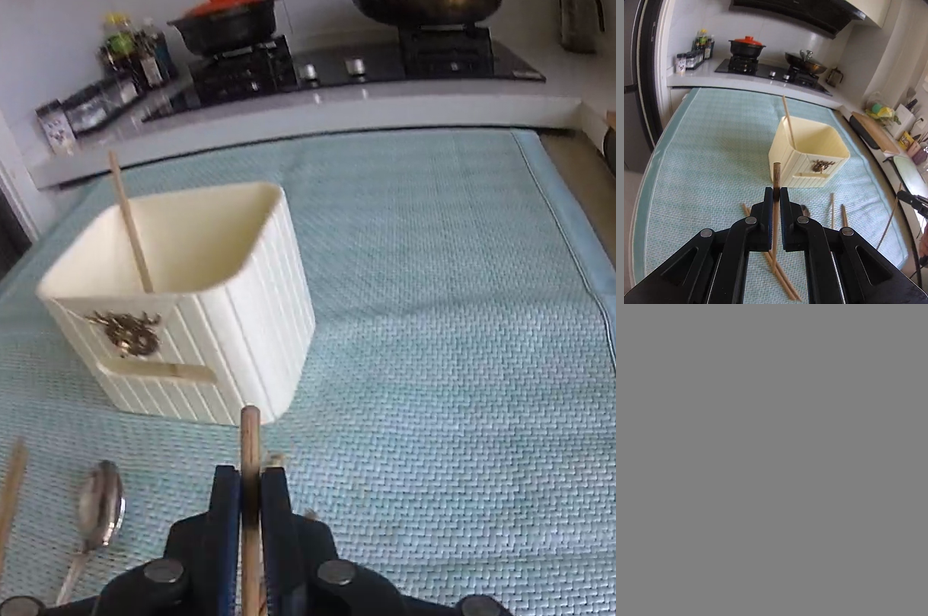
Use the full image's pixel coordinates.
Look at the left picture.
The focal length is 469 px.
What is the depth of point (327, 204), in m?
0.53
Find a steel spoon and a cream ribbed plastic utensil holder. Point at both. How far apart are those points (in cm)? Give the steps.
Steel spoon: at (101, 506), depth ≈ 30.0 cm
Cream ribbed plastic utensil holder: at (209, 316), depth ≈ 25.9 cm
Offset across the image ≈ 14.9 cm
Depth offset = 30.0 − 25.9 = 4.1 cm
Straight-line distance = √(offset across the image² + depth offset²) = √(14.9² + 4.1²) = 15.5 cm
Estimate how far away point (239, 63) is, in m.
0.86
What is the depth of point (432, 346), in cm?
34.2
